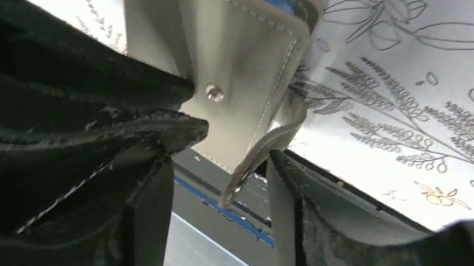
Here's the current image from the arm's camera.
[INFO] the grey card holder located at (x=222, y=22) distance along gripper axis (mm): 20
